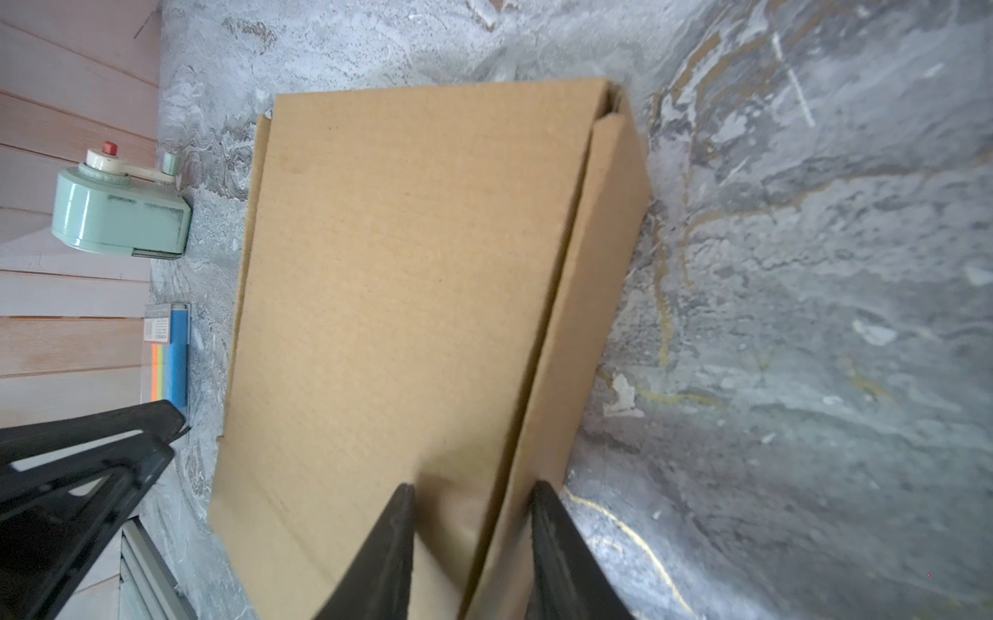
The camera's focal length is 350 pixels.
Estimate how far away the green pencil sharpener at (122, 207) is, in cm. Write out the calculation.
Actual size: about 8.1 cm
Edges: (117, 254), (128, 163)
Apparent size = sqrt((128 - 117)^2 + (254 - 163)^2) = 92 px
Depth = focal length * actual size / apparent size = 350 * 8.1 / 92 = 30.8 cm
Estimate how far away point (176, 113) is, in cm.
40.2
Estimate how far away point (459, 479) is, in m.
0.087
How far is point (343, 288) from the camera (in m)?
0.117
